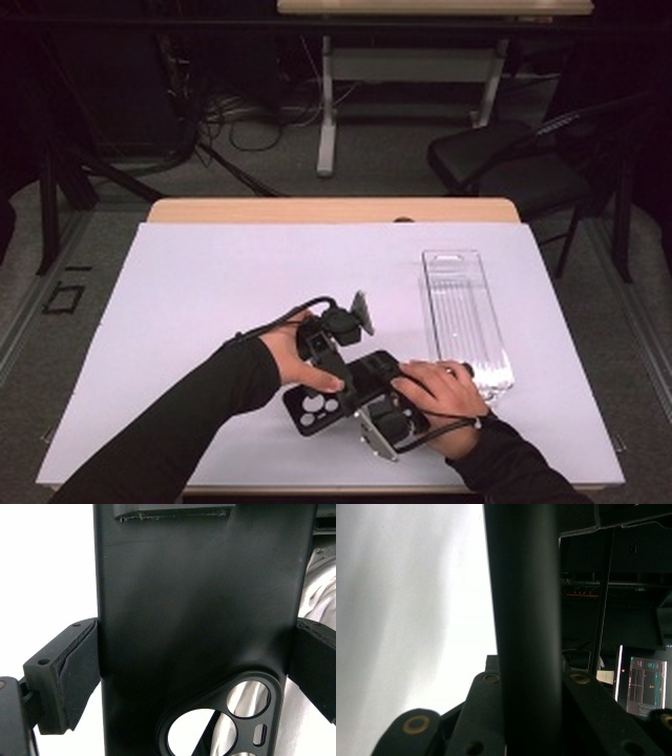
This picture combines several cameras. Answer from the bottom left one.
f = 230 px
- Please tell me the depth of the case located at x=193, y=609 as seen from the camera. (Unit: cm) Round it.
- 8 cm
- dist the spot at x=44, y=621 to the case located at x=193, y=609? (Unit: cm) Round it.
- 12 cm
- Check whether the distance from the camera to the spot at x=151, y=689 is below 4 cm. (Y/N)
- N
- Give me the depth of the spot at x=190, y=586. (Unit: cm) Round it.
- 8 cm
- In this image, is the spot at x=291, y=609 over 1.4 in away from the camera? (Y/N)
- Y
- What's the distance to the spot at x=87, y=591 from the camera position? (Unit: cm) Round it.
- 16 cm
